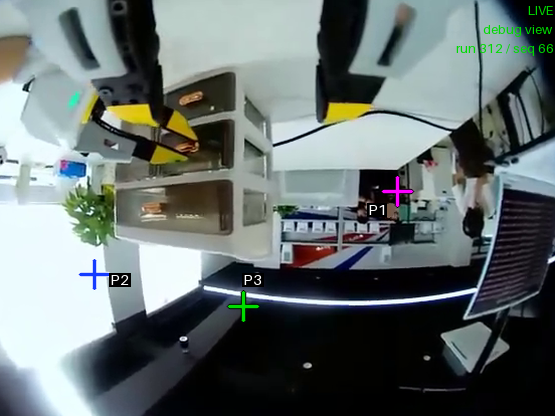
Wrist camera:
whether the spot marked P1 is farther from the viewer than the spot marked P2 yes
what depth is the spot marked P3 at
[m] 3.66 m
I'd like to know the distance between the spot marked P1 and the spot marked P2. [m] 4.89 m
